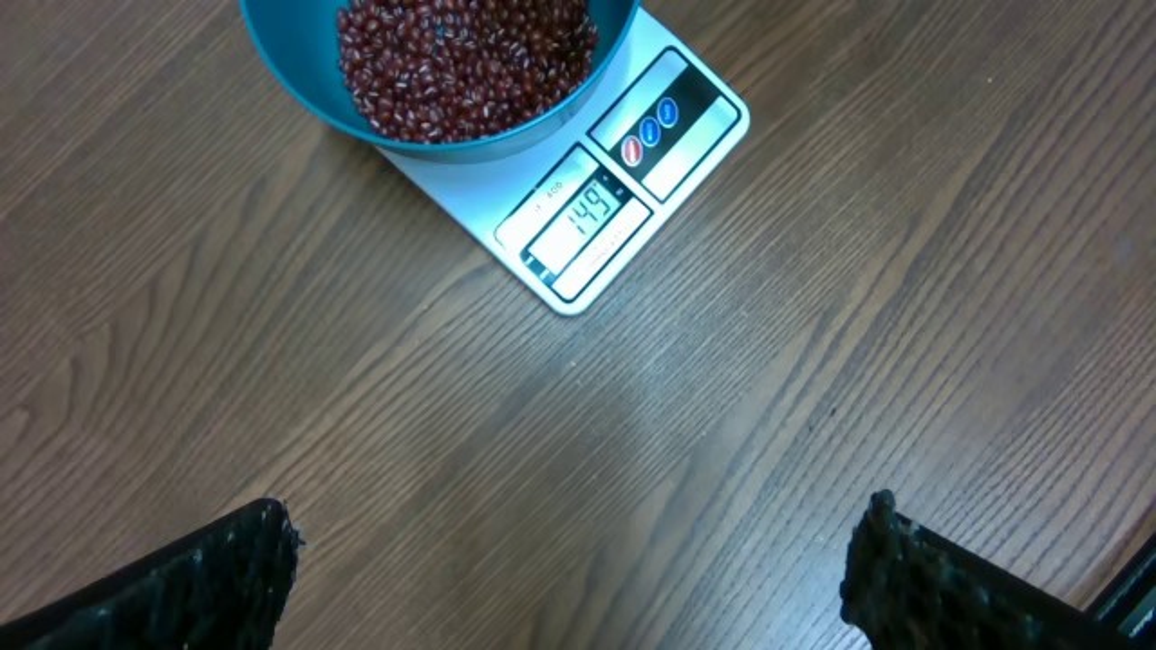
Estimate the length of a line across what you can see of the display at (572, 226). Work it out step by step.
True size ~ 5.3 cm
Opposite edges: (540, 262), (607, 189)
Apparent size = sqrt((607 - 540)**2 + (262 - 189)**2) = 99 px
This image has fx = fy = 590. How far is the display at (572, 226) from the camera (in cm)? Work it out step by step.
Depth = focal length * true size / apparent size = 590 * 5.3 / 99 = 31.6 cm
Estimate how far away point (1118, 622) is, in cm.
30.1
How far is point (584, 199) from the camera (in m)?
0.312
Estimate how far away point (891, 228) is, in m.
0.327
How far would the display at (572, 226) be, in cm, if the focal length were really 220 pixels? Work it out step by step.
Depth = focal length * true size / apparent size = 220 * 5.3 / 99 = 11.8 cm
